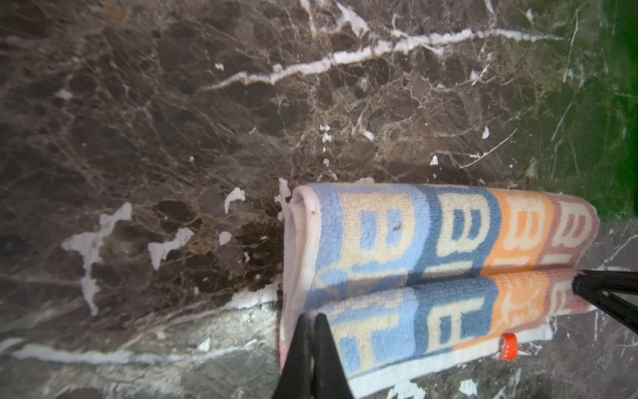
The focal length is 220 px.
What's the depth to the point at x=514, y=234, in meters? 0.149m.
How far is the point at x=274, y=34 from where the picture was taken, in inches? 4.2in.
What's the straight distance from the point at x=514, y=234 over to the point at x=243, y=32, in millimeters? 197mm.
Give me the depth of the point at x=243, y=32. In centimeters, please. 10.2cm.
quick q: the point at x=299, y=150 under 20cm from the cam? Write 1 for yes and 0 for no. 1
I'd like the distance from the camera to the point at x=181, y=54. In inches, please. 3.7in.
